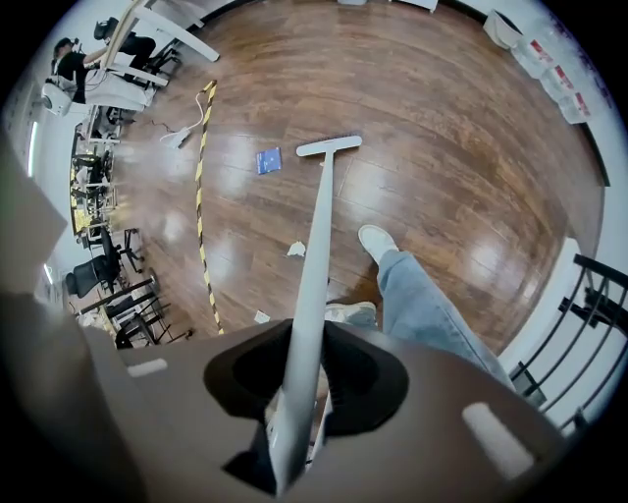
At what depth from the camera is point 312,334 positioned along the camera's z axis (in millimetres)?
95

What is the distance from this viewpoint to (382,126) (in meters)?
0.436

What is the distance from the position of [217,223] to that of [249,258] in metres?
0.285

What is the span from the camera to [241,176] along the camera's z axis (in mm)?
639

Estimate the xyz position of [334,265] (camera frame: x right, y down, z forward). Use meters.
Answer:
(0.098, 0.076, 0.629)

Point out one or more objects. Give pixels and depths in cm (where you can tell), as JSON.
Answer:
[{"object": "crumpled white paper", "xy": [294, 249], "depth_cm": 65.7}, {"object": "blue packet", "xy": [268, 160], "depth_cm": 58.5}, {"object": "broom", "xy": [319, 231]}]

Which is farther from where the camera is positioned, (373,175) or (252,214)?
(252,214)

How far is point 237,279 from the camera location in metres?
0.806

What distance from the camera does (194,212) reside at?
78.4 centimetres

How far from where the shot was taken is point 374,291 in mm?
608

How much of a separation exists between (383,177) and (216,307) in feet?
4.207

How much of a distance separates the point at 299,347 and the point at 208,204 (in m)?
0.928

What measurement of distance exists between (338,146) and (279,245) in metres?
0.474

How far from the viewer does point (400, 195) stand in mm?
488

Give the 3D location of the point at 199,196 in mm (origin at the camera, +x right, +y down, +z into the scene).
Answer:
(-672, -309, 744)

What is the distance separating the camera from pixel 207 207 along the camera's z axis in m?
0.743

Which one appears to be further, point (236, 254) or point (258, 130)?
point (236, 254)

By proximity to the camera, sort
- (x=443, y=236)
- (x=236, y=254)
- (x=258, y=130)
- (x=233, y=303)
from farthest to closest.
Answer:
(x=233, y=303), (x=236, y=254), (x=258, y=130), (x=443, y=236)
